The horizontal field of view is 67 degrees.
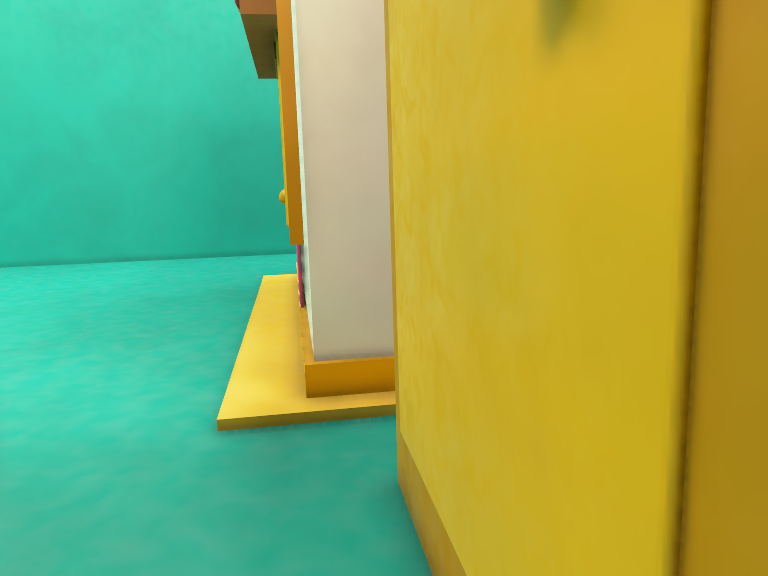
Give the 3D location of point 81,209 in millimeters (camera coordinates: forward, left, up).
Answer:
(2935, 1527, 396)

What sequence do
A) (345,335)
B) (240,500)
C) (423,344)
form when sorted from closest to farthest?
(423,344)
(240,500)
(345,335)

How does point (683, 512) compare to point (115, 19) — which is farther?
point (115, 19)

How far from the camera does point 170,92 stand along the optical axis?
2912 millimetres

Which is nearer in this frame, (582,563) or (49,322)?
(582,563)

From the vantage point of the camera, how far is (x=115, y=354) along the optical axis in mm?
1227

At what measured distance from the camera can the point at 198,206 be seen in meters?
3.02

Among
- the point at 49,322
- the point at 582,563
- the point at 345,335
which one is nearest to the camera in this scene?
the point at 582,563

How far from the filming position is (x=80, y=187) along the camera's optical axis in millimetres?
2917

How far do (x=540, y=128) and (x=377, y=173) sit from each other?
64.5cm

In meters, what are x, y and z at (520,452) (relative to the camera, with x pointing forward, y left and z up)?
(0.263, -0.062, -0.074)

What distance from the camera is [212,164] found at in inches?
118.04

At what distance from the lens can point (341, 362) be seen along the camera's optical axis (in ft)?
2.88

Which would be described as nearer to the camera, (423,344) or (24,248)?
(423,344)

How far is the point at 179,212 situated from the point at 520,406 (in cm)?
300.3

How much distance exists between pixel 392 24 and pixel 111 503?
0.57m

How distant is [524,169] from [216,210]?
2.97 meters

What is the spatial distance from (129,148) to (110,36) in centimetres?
53.4

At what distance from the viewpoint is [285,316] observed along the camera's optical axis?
1465 mm

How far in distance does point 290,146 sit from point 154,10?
2526 mm

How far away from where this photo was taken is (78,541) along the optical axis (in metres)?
0.56

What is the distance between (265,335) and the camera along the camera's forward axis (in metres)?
1.27

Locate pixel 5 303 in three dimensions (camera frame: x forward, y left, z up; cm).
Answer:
(188.5, 122.7, -5.0)
